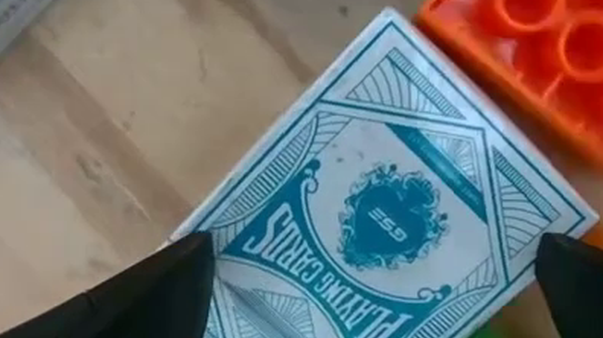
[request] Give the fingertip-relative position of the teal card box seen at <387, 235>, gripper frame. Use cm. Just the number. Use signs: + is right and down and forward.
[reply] (0.0, -0.6, -0.3)
